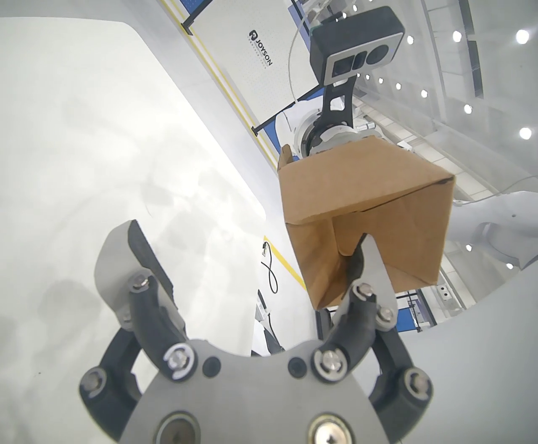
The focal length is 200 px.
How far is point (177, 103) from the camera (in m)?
0.459
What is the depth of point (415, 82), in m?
4.395
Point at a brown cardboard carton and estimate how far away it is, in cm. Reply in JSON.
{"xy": [368, 185], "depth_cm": 10.0}
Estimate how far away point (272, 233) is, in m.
2.156
